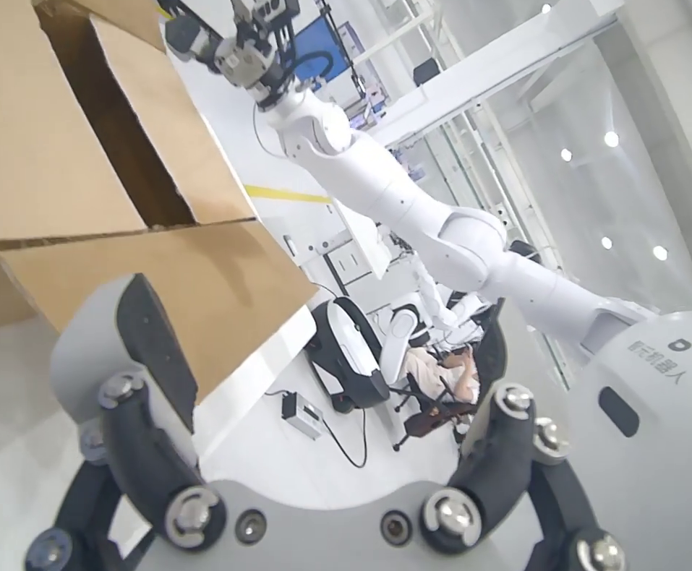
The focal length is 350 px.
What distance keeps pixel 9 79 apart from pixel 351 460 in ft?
7.58

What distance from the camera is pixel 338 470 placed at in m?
2.00

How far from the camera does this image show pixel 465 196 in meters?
6.46

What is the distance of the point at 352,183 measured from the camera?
543 mm

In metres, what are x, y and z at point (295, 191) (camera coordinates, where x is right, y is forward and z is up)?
(-0.503, 3.442, 0.942)

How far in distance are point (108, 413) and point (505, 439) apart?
0.286 feet

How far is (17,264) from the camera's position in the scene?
0.500 feet

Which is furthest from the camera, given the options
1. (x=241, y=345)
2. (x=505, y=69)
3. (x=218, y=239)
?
(x=505, y=69)

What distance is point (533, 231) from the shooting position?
19.566 ft

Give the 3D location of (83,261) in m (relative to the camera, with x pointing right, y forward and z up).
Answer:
(-0.149, 0.184, 0.014)

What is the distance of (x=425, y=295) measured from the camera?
5.977ft

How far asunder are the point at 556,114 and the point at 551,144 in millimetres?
428

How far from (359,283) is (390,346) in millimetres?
1245

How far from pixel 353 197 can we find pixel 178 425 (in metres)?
0.51

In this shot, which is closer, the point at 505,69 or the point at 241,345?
the point at 241,345

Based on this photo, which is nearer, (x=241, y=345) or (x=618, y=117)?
(x=241, y=345)

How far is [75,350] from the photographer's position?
0.249 feet

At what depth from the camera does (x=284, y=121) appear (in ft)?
1.62

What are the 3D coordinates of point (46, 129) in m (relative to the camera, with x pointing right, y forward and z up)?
(-0.192, 0.201, 0.100)

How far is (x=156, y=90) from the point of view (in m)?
0.35

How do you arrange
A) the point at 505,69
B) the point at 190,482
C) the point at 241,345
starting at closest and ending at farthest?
the point at 190,482 → the point at 241,345 → the point at 505,69

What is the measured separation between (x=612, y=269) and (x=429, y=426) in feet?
15.61
